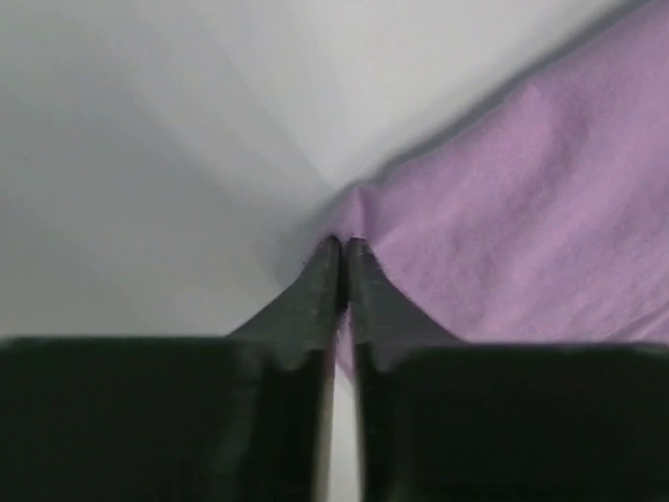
lavender cloth (x, y)	(579, 202)
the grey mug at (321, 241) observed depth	no grey mug in view
